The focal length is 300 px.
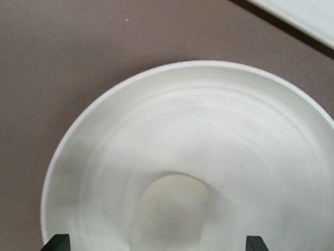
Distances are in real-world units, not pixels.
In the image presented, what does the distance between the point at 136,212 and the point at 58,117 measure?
0.263ft

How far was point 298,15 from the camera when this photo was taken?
0.179 meters

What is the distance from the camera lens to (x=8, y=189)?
20.2 cm

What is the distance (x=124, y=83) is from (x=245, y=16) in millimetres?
85

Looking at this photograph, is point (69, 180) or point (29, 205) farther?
point (29, 205)

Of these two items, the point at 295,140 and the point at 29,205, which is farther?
the point at 29,205

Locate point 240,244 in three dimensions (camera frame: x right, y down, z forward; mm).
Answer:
(51, 82, 199)

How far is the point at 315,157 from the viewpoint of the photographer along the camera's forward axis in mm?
181

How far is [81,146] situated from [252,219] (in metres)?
0.122

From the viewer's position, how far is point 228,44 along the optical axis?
7.30 inches

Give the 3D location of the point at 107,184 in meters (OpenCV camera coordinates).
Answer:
(-0.038, 0.038, 0.193)

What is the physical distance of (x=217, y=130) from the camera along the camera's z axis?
188mm

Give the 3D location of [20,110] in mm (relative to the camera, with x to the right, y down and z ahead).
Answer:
(-94, -9, 194)

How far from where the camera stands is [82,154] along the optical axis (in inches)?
7.11

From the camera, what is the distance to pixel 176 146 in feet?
0.627

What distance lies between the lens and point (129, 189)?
0.643ft

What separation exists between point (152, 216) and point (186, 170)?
0.120 ft

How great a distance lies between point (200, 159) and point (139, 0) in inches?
4.11

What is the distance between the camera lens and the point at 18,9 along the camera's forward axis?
0.185m

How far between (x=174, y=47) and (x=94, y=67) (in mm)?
51
